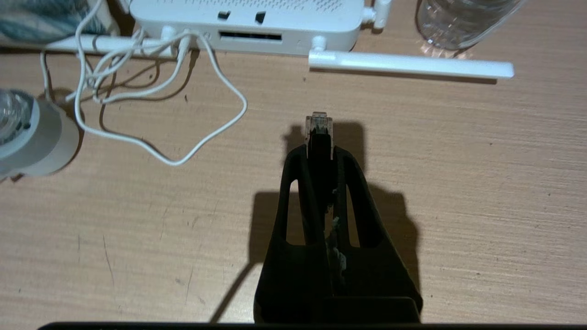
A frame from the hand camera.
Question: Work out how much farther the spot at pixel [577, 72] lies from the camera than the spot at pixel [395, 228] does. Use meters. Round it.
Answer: 0.04m

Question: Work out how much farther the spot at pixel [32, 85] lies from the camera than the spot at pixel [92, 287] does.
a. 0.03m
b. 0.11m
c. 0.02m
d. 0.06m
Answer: d

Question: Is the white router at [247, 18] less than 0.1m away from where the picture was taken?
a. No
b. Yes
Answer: a

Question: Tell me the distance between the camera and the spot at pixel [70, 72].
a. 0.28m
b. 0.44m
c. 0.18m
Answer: a

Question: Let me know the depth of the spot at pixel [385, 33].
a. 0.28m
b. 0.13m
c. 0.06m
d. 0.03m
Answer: a

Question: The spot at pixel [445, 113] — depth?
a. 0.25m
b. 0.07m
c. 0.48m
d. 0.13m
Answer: a

